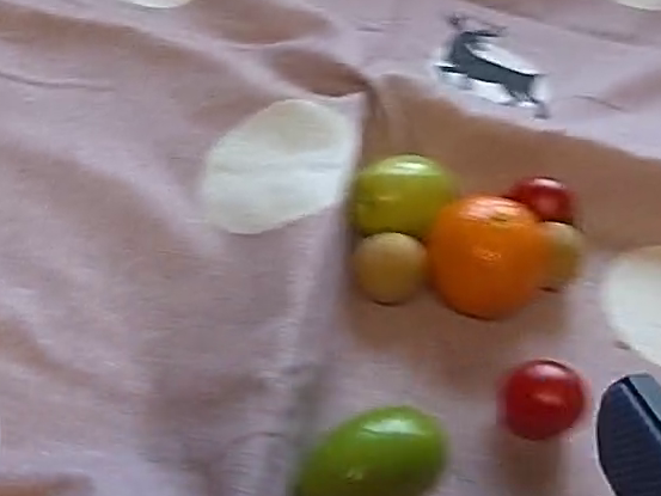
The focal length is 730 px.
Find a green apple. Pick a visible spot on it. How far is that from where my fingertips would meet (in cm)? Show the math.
Where the fingertips would meet: at (305, 367), depth ≈ 13.1 cm
Green apple: at (402, 193), depth ≈ 27.7 cm
Forward = object depth - fingertip depth = 27.7 - 13.1 = 14.6 cm
Right of the fingertips ≈ 3.6 cm
Down from the fingertips ≈ -2.8 cm
Distance = √(forward² + right² + down²) = √(14.6² + 3.6² + (-2.8)²) = 15.3 cm
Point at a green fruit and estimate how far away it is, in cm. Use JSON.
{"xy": [372, 461], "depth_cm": 19.2}
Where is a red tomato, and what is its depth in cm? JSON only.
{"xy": [542, 399], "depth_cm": 22.1}
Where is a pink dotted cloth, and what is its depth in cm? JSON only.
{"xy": [67, 232], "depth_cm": 26.9}
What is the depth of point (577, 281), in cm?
29.3
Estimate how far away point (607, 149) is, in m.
0.314
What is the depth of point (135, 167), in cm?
29.5
